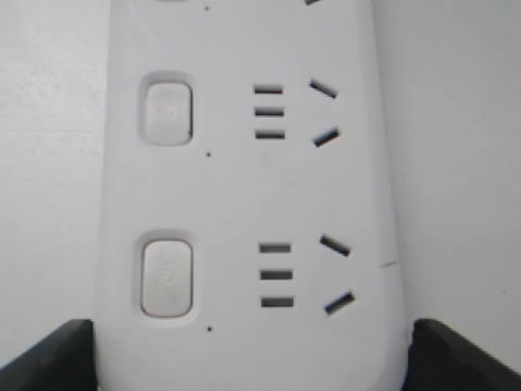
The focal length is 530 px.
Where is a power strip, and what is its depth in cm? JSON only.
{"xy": [248, 310], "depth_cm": 12.1}
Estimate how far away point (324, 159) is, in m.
0.135
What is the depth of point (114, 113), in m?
0.138
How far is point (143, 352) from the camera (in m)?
0.117
